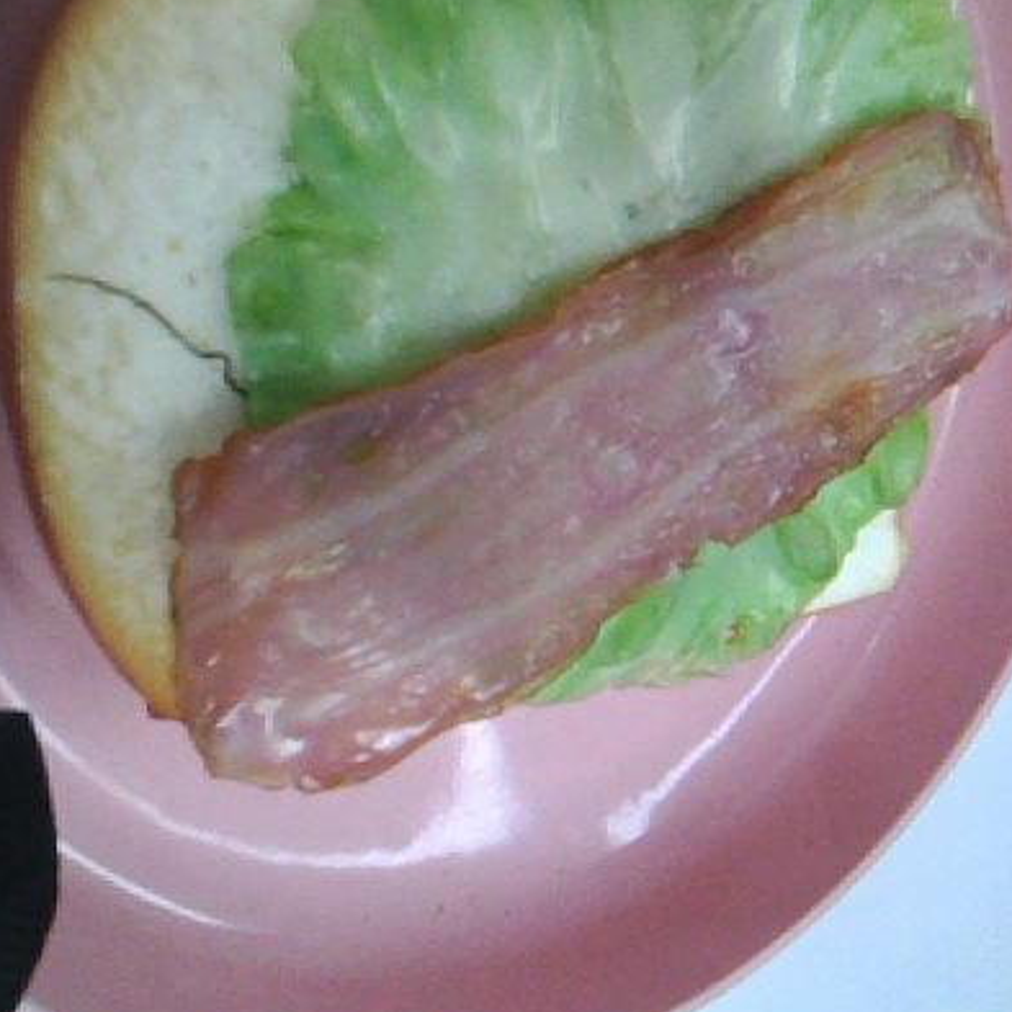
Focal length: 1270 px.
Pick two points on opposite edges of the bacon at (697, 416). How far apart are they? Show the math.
True size ≈ 12.7 cm
Edges: (177, 666), (1008, 268)
Size in the image = √((1008 - 177)² + (666 - 268)²) = 921 px
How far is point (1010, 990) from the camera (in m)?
0.314
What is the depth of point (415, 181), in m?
0.145
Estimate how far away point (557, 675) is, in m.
0.177
